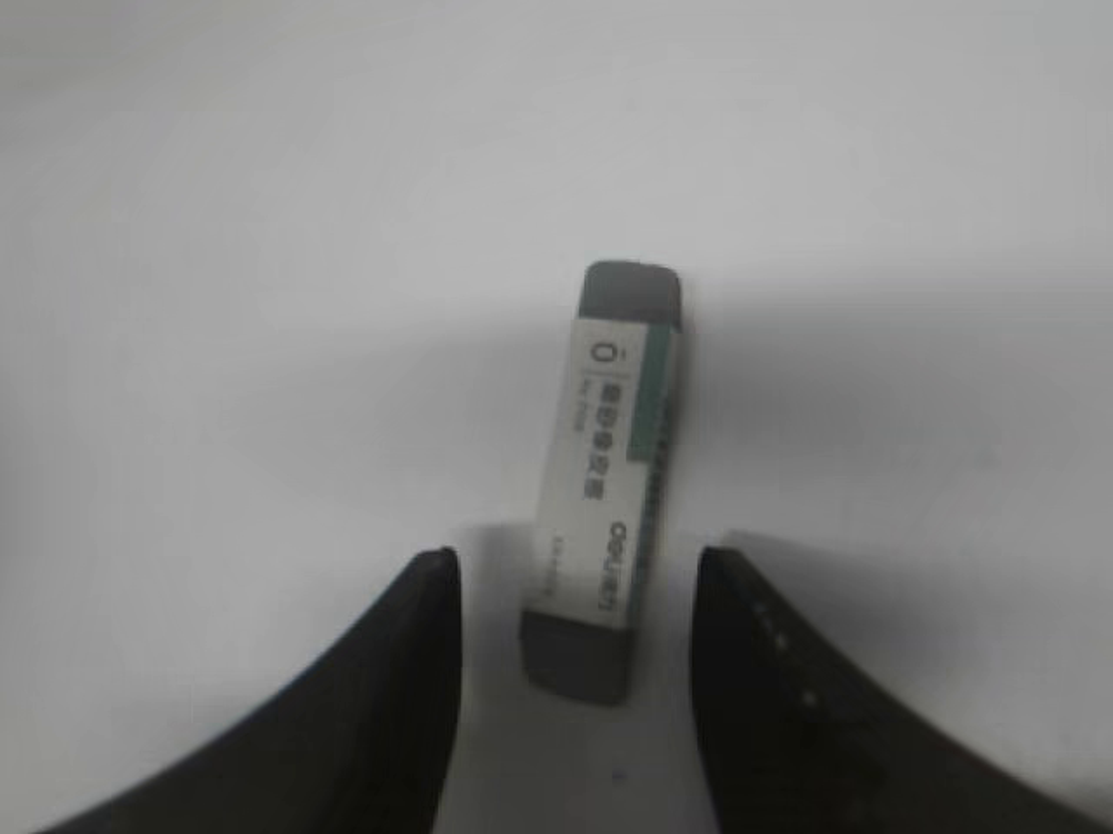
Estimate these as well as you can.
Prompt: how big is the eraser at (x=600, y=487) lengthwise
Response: about 2.5 inches

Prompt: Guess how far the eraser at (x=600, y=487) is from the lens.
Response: about 4.8 inches

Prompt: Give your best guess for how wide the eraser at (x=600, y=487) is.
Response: about 0.7 inches

